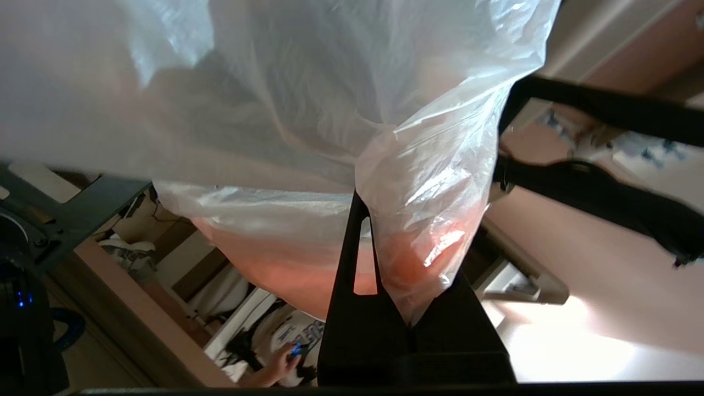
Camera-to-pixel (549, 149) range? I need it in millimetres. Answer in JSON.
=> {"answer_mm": 1053}
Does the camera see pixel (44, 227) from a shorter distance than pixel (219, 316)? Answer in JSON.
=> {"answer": true}
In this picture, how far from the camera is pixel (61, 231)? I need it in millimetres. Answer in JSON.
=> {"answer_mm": 367}
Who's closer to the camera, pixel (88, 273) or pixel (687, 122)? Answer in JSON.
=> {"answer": "pixel (687, 122)"}
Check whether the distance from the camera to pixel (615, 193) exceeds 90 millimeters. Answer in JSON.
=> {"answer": true}
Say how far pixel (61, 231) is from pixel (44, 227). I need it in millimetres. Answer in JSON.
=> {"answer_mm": 15}
